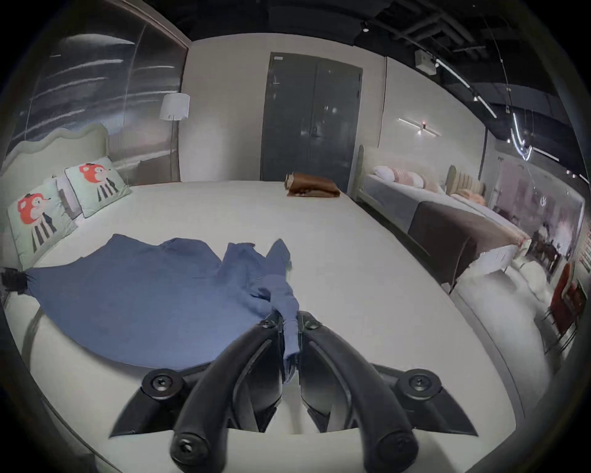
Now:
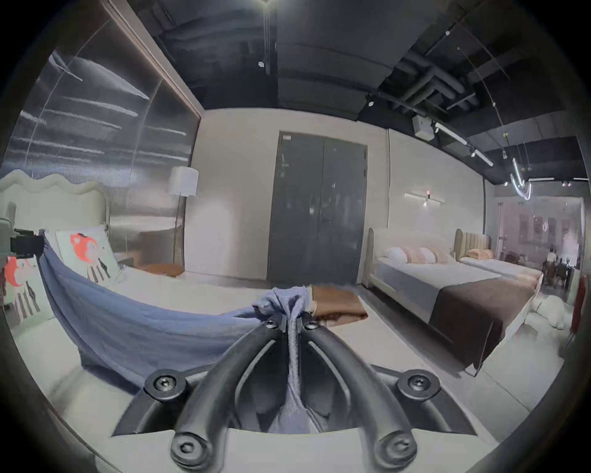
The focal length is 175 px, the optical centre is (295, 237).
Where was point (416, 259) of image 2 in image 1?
[404, 180]
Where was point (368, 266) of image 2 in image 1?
[357, 182]
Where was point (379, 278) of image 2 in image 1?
[367, 192]
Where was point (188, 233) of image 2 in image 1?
[182, 154]
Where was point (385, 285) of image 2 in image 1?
[372, 199]
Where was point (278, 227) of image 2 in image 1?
[270, 141]
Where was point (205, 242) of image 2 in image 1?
[200, 162]
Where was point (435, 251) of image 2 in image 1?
[424, 178]
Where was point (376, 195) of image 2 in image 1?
[369, 116]
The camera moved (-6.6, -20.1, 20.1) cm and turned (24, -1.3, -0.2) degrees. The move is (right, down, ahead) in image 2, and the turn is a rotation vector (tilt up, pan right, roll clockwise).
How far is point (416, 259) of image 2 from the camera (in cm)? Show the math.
In image 1: (404, 180)
Lens distortion: too large to triangulate
Depth ≈ 213.7 cm
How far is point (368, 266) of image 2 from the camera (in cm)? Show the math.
In image 1: (357, 182)
Lens distortion: small
With the camera's turn undone = (357, 182) rotated by (-24, 1.3, 0.2) degrees = (359, 257)
Disparity in x = 359 - 368 = -9 px, too small to triangulate
Depth ≈ 257.9 cm
